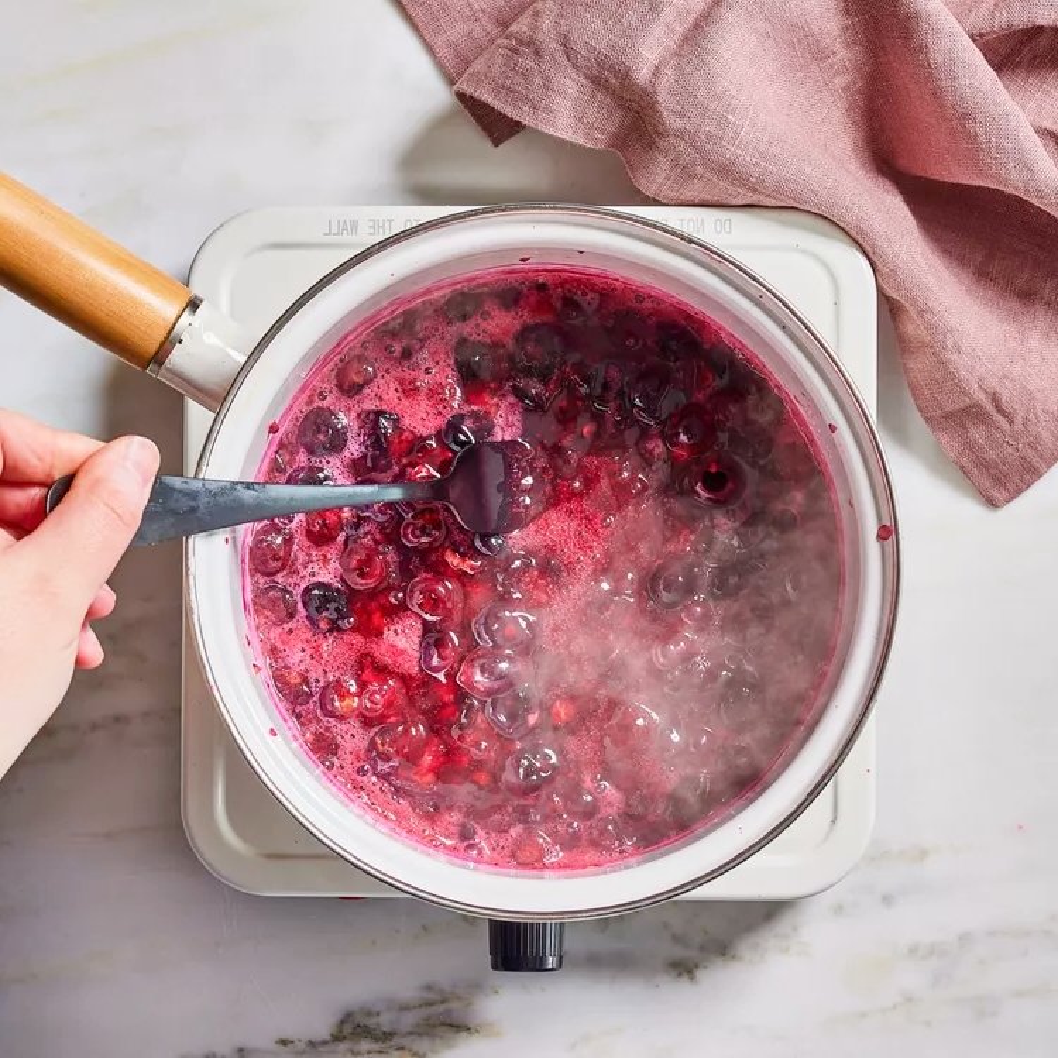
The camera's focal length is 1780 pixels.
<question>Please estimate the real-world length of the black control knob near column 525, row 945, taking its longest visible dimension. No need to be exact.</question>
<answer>about 22 mm</answer>
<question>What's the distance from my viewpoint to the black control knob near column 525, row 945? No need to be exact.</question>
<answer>about 533 mm</answer>
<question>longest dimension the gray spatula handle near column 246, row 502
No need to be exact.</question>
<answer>about 108 mm</answer>
